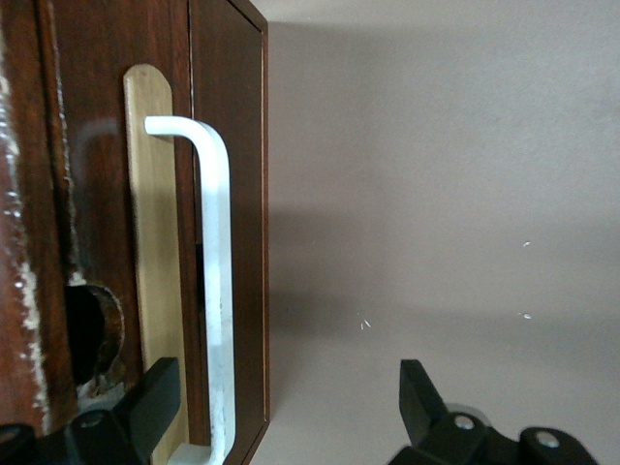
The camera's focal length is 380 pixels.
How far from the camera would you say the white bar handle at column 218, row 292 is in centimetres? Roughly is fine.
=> The white bar handle at column 218, row 292 lies at roughly 16 centimetres from the camera.
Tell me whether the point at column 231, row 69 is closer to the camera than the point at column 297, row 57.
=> yep
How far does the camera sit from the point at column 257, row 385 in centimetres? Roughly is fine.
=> The z-distance from the camera to the point at column 257, row 385 is 31 centimetres.
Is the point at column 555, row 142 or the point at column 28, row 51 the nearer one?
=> In this photo, of the point at column 555, row 142 and the point at column 28, row 51, the one closer to the camera is the point at column 28, row 51.
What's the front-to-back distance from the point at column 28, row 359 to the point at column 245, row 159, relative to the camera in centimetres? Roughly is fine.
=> Relative to the camera, the point at column 245, row 159 is deeper than the point at column 28, row 359 by 14 centimetres.
